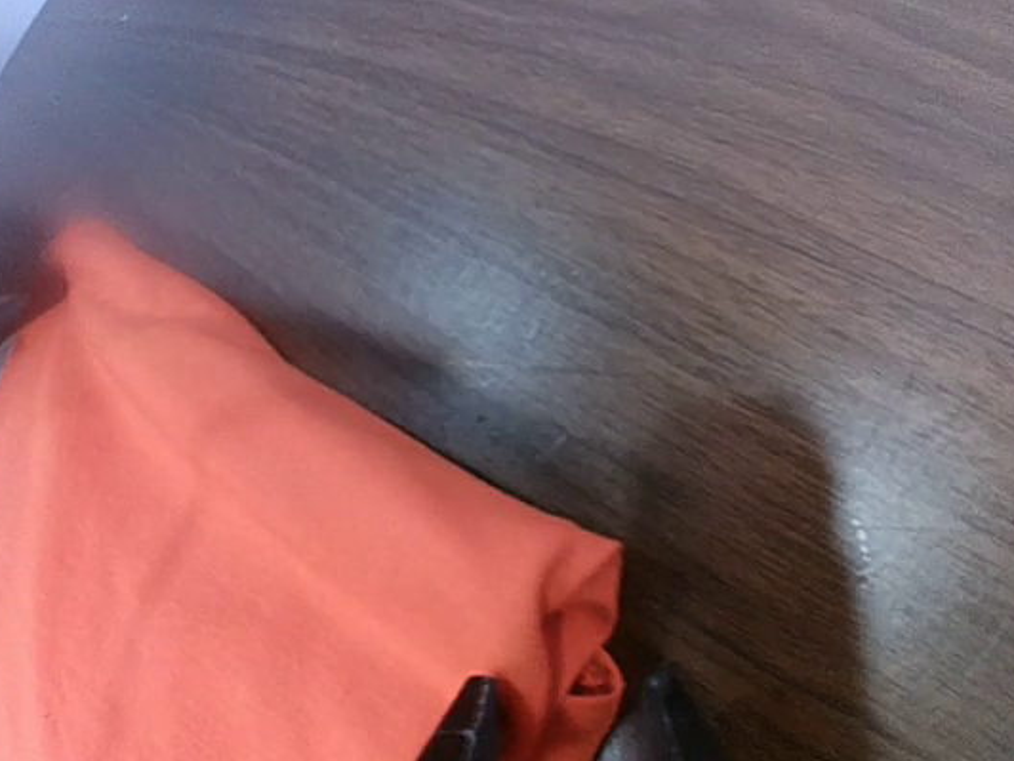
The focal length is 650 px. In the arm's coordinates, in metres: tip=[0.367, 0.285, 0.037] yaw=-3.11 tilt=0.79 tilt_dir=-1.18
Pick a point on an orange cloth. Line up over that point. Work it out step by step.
Orange cloth: at (222, 594)
Spot straight below the gripper: (585, 697)
Gap right in the picture ≈ -0.083 m
Gap up in the picture ≈ 0.014 m
Picture right, in the arm's axes = (cos(yaw), sin(yaw)) = (cos(-3.11), sin(-3.11)) = (-1.000, -0.032)
Picture up, in the arm's axes = (-sin(yaw), cos(yaw)) = (0.032, -1.000)
Move = gap right × picture right + gap up × picture up = -0.083 × (-1.000, -0.032) + 0.014 × (0.032, -1.000) = (0.083, -0.011) m
Goal = tip + move = (0.367, 0.285) + (0.083, -0.011) = (0.450, 0.274) m
Distance to move = √(0.083² + (-0.011)²) = 0.084 m
Lined up before moving (within 0.02 m)? 0.084 ≥ 0.02, so no
